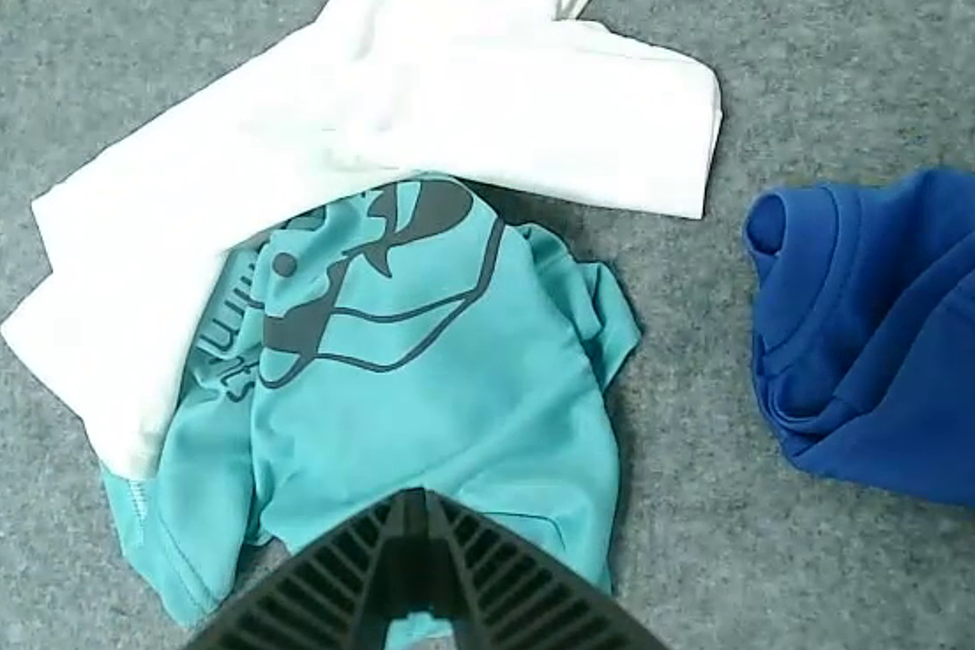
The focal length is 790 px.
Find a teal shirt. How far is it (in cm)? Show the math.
Pixel: (403, 340)
Opposite edges: (174, 413), (614, 373)
Size in pixels = √((614 - 174)² + (413 - 373)²) = 442 px
Actual size ≈ 17.3 cm
Depth = focal length × actual size / size in pixels = 790 × 17.3 / 442 = 30.9 cm
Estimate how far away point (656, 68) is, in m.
0.306
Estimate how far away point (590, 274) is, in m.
0.304
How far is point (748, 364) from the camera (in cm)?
30.0
